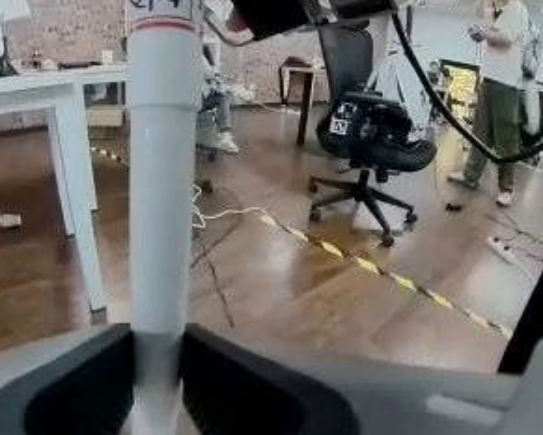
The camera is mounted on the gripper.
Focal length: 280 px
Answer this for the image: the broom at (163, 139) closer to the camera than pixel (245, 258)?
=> yes
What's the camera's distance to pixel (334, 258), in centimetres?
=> Pixel (334, 258) sits about 138.0 centimetres away.
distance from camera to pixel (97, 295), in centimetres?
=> That's 79.4 centimetres.
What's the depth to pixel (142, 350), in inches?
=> 3.8 inches.
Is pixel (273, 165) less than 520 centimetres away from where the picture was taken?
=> yes
